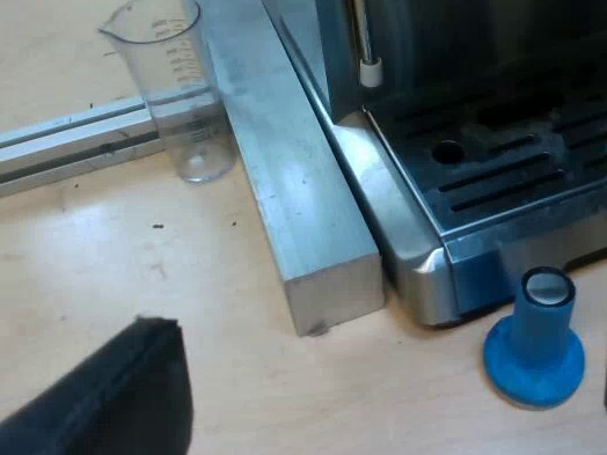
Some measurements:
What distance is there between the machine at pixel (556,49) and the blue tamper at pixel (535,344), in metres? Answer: Best guess: 0.209 metres.
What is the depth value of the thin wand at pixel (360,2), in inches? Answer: Estimated at 14.6 inches.
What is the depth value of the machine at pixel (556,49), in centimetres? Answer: About 45.1 centimetres from the camera.
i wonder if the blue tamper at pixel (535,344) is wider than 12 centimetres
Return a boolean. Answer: False
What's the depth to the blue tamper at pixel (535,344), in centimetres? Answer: 32.8 centimetres, roughly.
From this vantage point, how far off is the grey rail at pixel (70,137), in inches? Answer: I'd say 18.5 inches.
